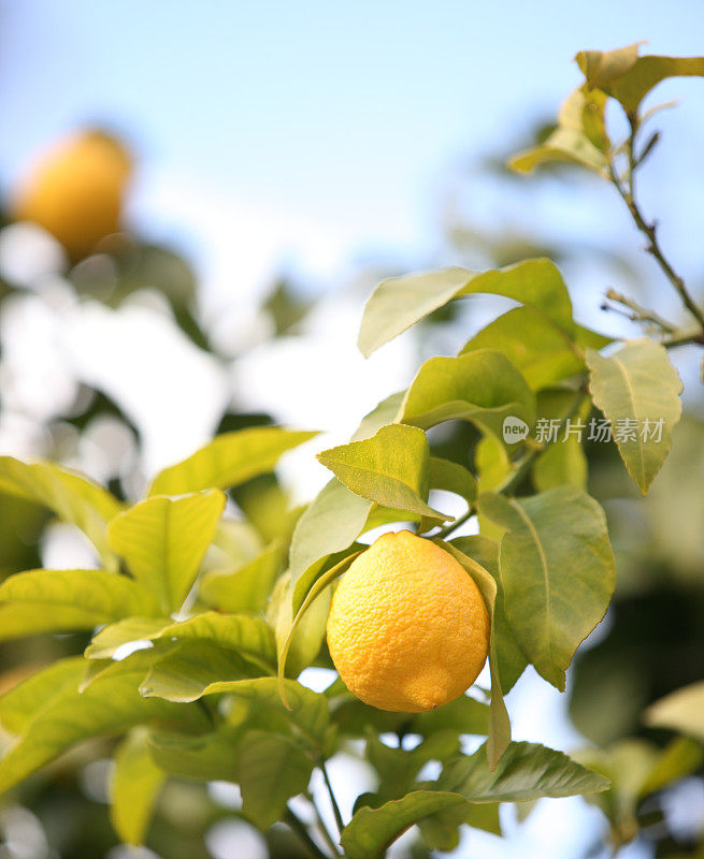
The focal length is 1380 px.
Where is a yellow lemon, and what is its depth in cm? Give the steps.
Pixel: (407, 625)
Edges: (399, 533), (416, 711)
Apparent span = sqrt((416 - 399)**2 + (711 - 533)**2) = 179 px
Physical span ~ 7.5 cm
Distance from the camera = focal length * physical span / apparent span = 1380 * 7.5 / 179 = 57.8 cm
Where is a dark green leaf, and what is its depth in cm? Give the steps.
Pixel: (455, 285)
Edges: (364, 310), (562, 280)
Apparent span = sqrt((562 - 364)**2 + (310 - 280)**2) = 200 px
Physical span ~ 9.7 cm
Distance from the camera = focal length * physical span / apparent span = 1380 * 9.7 / 200 = 66.9 cm
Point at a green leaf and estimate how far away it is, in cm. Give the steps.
Pixel: (498, 699)
Edges: (455, 544), (496, 763)
Apparent span = sqrt((496 - 455)**2 + (763 - 544)**2) = 223 px
Physical span ~ 9.2 cm
Distance from the camera = focal length * physical span / apparent span = 1380 * 9.2 / 223 = 56.9 cm
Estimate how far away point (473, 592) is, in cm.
58.7
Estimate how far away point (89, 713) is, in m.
0.682
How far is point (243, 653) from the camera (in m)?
0.659
